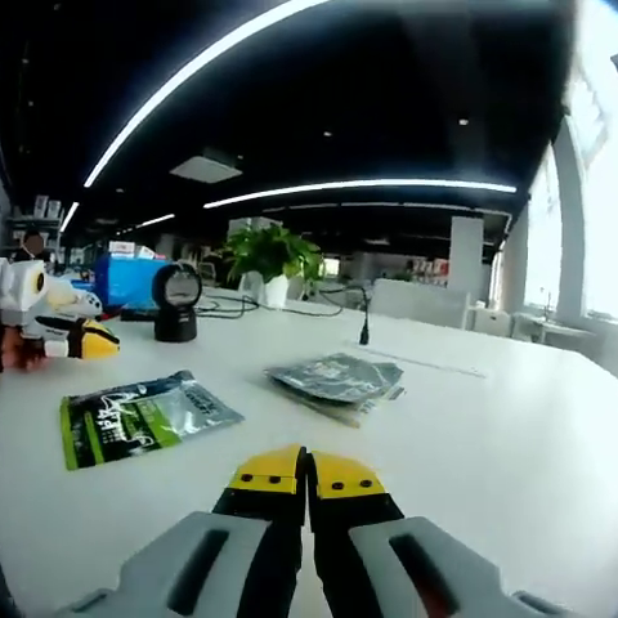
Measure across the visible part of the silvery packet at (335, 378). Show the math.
Physical size ≈ 15.3 cm
Edge pixels: (271, 368), (393, 388)
Size in the image = sqrt((393 - 271)^2 + (388 - 368)^2) = 124 px
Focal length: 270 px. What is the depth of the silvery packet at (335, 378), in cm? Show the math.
Distance from the camera = focal length * physical size / size in the image = 270 * 15.3 / 124 = 33.3 cm
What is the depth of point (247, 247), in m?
0.913
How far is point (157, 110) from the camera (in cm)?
207.3
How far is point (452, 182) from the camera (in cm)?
321.7
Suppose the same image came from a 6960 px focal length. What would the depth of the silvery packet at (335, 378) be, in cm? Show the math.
Distance from the camera = focal length * physical size / size in the image = 6960 * 15.3 / 124 = 858.8 cm
